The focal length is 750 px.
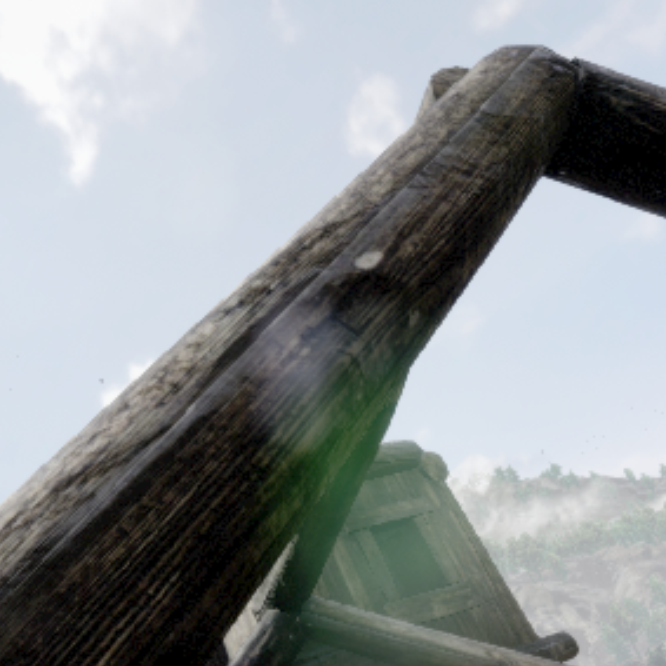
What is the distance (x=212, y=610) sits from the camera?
3.98ft

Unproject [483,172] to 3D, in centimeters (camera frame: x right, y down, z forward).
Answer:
(40, -44, 208)

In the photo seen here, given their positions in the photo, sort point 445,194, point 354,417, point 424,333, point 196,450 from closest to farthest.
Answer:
point 196,450 → point 354,417 → point 424,333 → point 445,194

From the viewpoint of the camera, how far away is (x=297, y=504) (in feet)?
4.61

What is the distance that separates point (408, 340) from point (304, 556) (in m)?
4.21

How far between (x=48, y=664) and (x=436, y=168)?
59.0 inches

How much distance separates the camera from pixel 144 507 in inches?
45.4

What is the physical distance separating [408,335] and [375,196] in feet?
1.26

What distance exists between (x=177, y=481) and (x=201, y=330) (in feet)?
1.24

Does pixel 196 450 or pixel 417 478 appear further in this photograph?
pixel 417 478

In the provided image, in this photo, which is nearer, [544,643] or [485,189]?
[485,189]

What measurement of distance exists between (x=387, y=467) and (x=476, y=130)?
28.8 feet

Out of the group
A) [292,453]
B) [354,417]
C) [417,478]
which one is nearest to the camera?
[292,453]

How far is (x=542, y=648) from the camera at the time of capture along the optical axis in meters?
9.70

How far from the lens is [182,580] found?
3.71 feet

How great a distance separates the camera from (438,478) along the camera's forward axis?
1084 centimetres

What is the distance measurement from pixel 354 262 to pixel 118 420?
2.12 ft

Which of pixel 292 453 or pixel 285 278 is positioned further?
pixel 285 278

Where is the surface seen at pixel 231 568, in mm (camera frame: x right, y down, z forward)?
(-170, 377, 1243)

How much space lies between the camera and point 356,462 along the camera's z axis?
473 centimetres

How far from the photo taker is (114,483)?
116 cm

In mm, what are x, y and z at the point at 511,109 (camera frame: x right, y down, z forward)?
(545, -701, 2380)

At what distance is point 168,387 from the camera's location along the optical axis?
135 centimetres
